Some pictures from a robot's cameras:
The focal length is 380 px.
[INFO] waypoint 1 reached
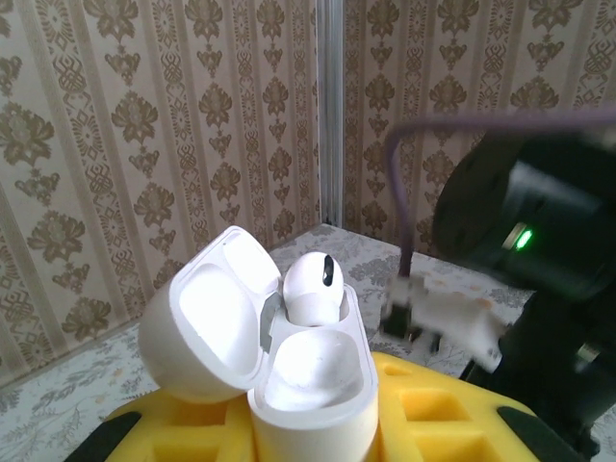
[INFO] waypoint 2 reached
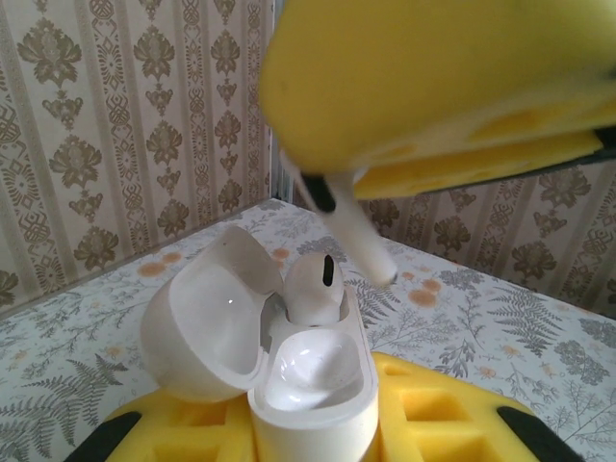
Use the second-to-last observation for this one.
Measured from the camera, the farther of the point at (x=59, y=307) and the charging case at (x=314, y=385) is the point at (x=59, y=307).
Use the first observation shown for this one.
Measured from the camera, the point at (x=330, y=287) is 8.6 centimeters away.
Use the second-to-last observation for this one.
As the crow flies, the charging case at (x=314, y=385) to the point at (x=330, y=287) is 2.7 centimeters.
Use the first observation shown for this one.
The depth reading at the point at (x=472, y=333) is 20.7 centimeters.
